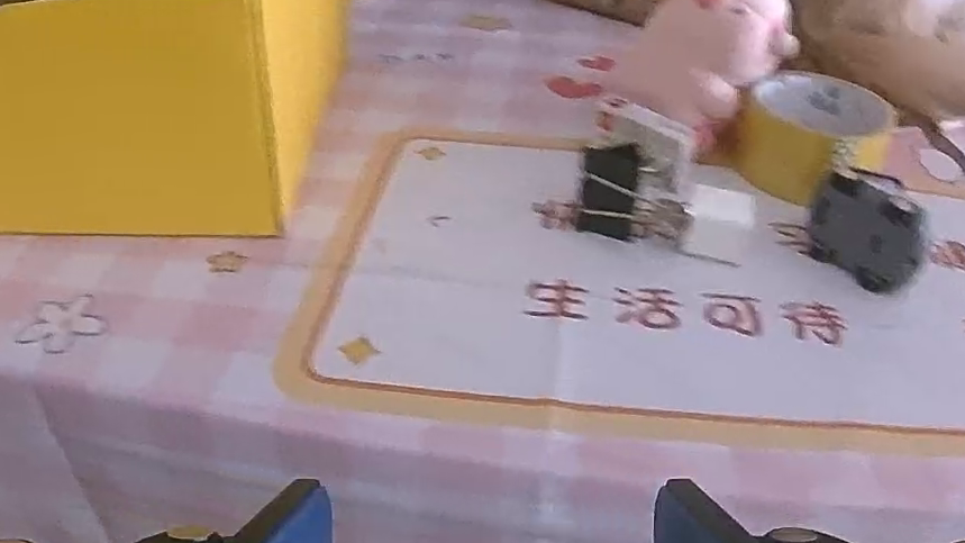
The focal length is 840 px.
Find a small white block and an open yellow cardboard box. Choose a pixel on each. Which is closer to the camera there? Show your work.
Small white block: pixel (722, 214), depth ≈ 34.7 cm
Open yellow cardboard box: pixel (93, 90), depth ≈ 31.3 cm
Compare the depths: 31.3 < 34.7
Answer: open yellow cardboard box
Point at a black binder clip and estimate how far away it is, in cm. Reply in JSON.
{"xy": [616, 202], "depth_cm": 35.9}
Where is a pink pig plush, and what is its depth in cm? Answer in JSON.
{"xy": [717, 34], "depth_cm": 39.1}
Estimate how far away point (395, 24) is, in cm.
58.3
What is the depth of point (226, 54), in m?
0.306
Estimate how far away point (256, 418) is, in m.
0.278
